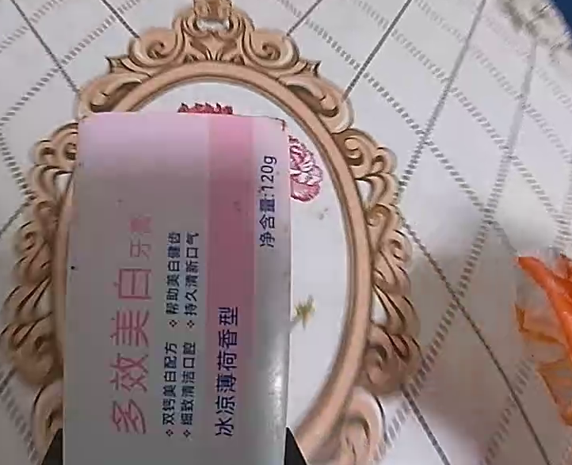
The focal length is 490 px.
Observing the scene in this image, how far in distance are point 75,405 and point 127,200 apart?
4.2 centimetres

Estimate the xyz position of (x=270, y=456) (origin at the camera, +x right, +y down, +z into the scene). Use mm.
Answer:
(-2, 43, 89)

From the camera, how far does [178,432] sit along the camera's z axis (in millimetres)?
85

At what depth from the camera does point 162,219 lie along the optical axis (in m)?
0.09

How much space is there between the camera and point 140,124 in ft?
0.32

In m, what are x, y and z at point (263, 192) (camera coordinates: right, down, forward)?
(-0.004, -0.008, 0.099)

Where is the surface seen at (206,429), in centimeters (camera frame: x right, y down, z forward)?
(-1.4, 3.7, 8.6)

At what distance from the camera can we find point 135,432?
0.275 feet

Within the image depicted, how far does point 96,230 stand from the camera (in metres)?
0.09

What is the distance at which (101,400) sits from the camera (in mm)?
84

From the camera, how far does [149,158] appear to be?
97mm

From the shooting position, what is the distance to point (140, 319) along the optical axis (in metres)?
0.09

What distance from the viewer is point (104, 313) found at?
0.09 meters
